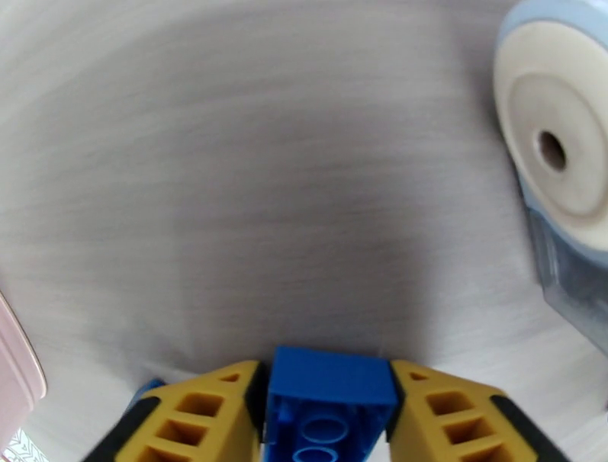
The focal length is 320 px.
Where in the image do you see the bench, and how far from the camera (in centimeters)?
(227, 190), 7.3 centimeters

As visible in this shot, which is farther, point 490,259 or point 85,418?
point 85,418

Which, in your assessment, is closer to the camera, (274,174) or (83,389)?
(274,174)

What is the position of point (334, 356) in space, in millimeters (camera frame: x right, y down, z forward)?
(8, 34, 82)

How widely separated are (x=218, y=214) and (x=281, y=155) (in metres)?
0.021

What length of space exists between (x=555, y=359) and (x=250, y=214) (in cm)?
13.0

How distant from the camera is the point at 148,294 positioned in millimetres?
82

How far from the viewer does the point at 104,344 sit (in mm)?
90

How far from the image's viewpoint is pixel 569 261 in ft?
0.238

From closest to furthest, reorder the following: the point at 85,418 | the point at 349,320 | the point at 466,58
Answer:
the point at 466,58 → the point at 349,320 → the point at 85,418

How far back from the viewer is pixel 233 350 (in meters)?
0.086

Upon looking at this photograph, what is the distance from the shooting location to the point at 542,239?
74mm

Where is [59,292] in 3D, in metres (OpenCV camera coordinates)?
(-0.087, 0.022, 0.085)

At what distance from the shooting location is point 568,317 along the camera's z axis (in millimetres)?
84

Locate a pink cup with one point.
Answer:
(14, 364)

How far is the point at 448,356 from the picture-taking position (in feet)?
0.286

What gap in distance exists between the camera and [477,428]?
5.4 cm

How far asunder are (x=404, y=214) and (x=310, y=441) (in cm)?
6.3

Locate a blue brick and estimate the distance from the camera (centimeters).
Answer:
[329,402], 6.9 centimeters

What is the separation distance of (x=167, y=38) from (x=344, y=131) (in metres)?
0.050
